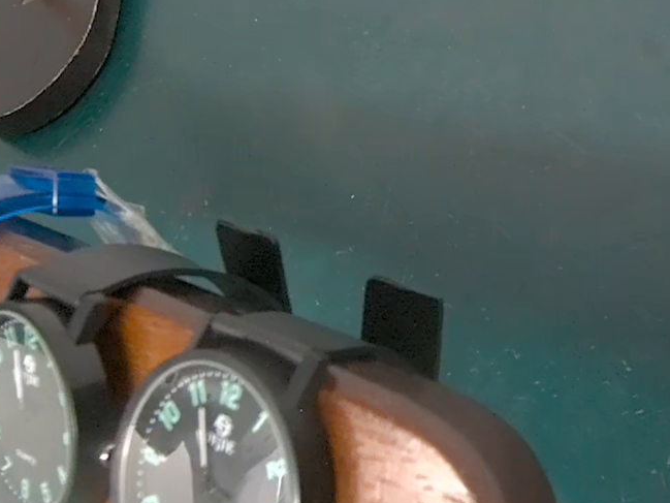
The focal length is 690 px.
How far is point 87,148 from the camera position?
1.567 ft

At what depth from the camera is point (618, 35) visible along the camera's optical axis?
0.996 feet

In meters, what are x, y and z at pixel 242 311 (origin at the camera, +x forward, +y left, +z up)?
(0.129, 0.015, -0.010)

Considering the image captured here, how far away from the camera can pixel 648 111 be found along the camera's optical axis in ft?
0.916

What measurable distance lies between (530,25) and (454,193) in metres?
0.091

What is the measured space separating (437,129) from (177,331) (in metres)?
0.229

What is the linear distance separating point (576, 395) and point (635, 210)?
75 millimetres

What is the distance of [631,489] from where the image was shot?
22.1cm

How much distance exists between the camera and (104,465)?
133 mm

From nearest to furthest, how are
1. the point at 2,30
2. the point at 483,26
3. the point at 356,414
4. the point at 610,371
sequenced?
the point at 356,414 < the point at 610,371 < the point at 483,26 < the point at 2,30

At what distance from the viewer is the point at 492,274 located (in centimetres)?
28.5

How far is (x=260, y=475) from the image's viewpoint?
0.105 m

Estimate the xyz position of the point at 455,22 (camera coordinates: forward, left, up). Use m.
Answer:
(0.360, -0.066, 0.110)

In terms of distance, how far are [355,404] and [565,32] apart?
0.269 meters

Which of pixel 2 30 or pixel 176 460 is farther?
pixel 2 30

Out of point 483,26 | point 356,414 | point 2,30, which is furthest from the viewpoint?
point 2,30

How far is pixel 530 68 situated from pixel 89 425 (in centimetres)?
25.8

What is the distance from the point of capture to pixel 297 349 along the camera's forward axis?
0.111 metres

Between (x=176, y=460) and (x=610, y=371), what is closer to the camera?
(x=176, y=460)

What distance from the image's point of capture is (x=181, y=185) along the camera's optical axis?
413 mm

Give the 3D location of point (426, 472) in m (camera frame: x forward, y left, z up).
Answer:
(0.095, -0.014, -0.029)

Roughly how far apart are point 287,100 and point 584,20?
16.6 cm
